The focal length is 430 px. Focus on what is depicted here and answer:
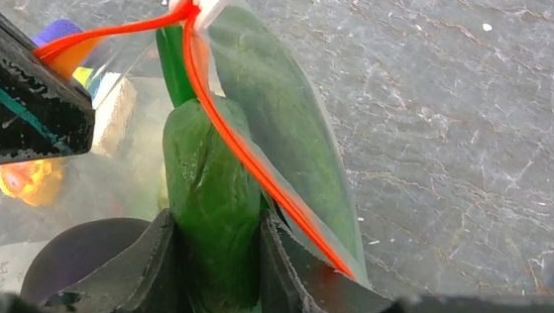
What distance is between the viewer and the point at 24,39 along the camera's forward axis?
0.280 feet

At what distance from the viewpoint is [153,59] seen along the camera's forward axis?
0.384 metres

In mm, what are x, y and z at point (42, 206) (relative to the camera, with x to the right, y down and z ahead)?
(-197, 42, 337)

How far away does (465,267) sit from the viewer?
319 mm

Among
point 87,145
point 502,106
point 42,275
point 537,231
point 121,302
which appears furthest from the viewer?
point 502,106

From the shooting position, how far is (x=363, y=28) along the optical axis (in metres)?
0.389

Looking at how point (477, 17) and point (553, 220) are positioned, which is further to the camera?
point (477, 17)

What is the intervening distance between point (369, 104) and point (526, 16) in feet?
0.510

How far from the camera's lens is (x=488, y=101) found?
0.363 meters

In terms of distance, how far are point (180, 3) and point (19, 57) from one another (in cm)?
3.7

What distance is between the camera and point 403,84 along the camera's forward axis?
369 mm

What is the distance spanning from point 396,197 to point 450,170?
46 mm

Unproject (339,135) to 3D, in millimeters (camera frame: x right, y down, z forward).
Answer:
(49, -17, 355)

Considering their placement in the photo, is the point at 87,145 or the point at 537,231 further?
the point at 537,231

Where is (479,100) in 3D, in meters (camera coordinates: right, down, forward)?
(0.159, -0.044, 0.363)

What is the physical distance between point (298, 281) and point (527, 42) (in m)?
0.376

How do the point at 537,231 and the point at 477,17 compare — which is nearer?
the point at 537,231

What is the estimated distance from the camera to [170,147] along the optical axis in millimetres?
119

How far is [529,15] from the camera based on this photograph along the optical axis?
39.0 cm

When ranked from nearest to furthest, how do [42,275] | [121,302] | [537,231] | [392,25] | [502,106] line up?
[121,302]
[42,275]
[537,231]
[502,106]
[392,25]

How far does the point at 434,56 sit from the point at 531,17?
8.8cm

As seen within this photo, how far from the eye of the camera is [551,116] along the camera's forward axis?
357 millimetres

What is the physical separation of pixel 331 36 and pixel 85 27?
0.233 m
